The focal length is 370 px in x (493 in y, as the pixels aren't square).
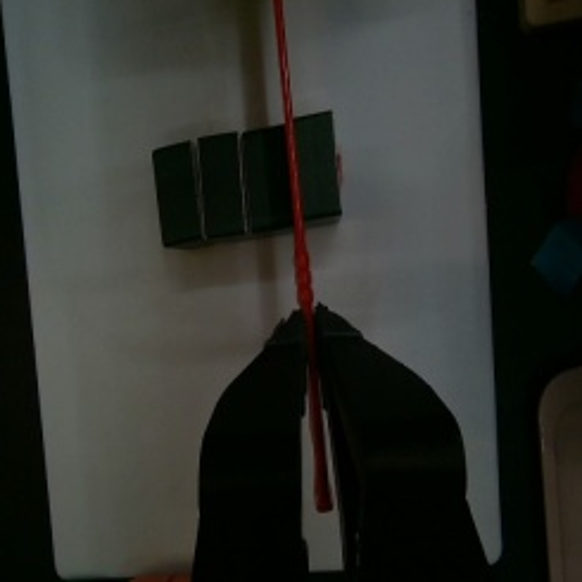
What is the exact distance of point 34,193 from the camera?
8.83 inches

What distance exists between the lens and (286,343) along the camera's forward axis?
111 mm

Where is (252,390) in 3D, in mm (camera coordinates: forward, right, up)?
(89, -9, -18)

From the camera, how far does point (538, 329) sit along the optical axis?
20.4 cm

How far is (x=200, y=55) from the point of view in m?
0.21

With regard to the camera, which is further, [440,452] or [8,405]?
[8,405]

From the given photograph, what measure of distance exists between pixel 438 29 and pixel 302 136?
9.8 centimetres

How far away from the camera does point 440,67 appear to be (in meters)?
0.20

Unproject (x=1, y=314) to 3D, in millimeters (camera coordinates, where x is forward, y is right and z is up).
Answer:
(229, -180, -11)

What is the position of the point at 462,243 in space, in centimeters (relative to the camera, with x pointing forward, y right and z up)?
(20.5, 9.5, 2.0)

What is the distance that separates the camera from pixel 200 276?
21.8 centimetres

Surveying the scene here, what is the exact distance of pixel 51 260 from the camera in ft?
0.74

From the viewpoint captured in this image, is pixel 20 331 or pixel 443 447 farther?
pixel 20 331

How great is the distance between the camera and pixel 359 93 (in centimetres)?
20.6

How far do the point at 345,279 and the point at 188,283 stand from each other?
9.1cm

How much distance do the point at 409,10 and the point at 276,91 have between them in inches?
3.15

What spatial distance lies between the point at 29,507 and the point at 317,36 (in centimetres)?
27.7

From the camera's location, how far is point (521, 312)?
0.20 meters

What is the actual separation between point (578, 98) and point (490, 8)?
2.34 inches

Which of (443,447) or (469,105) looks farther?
(469,105)

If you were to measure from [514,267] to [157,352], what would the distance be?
207 mm
